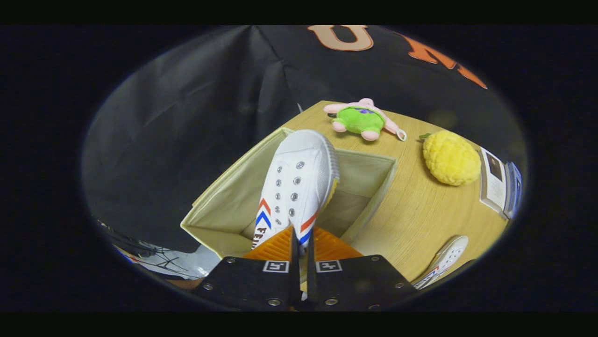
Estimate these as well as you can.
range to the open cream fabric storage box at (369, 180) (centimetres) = 23.1
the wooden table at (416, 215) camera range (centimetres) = 23.5
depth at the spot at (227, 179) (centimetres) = 21.2
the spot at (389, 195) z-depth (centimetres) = 27.6
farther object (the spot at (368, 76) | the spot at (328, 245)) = spot at (368, 76)
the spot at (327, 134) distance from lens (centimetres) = 41.1
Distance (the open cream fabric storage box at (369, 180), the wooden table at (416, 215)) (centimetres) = 14.4
